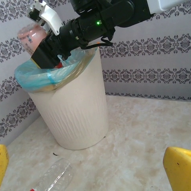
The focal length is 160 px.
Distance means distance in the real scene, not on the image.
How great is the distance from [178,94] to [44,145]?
60.5cm

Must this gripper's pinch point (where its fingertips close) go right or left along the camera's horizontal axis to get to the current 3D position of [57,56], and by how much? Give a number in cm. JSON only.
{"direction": "left", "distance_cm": 8.4}

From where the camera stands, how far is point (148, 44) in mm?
649

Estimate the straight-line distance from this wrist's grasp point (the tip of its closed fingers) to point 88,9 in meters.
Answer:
0.297

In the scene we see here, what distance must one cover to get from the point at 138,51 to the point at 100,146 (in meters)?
0.425

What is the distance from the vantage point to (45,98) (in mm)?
405

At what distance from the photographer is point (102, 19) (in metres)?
0.299

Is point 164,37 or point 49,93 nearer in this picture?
point 49,93

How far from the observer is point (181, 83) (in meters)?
0.677

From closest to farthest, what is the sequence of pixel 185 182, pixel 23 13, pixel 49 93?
pixel 185 182, pixel 49 93, pixel 23 13

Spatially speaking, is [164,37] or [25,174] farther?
[164,37]

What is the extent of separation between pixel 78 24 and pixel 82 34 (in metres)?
0.021

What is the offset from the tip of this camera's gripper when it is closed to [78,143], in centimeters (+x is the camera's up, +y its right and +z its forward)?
(-12.4, -5.0, 41.7)

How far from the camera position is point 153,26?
60.5 centimetres

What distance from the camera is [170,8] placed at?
0.267m

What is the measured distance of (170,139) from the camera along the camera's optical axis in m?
0.495

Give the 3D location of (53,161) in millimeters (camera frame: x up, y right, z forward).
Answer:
(-220, -142, 511)

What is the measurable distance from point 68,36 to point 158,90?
0.544 meters

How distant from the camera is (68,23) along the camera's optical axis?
330 millimetres

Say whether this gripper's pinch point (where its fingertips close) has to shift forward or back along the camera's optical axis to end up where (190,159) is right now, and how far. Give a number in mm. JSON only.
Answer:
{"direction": "back", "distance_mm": 17}

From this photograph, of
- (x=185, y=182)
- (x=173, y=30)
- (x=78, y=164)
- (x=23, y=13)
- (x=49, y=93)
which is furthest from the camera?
(x=23, y=13)

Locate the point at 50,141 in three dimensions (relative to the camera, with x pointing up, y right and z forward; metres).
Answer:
(-0.178, -0.174, 0.595)

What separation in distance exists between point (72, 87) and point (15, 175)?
1.195 ft

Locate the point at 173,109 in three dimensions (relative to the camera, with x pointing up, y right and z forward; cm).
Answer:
(-5.3, 29.3, 60.6)

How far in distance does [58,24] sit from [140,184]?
432 millimetres

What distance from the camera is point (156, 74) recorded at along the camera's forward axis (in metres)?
0.703

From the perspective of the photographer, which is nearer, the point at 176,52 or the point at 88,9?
the point at 88,9
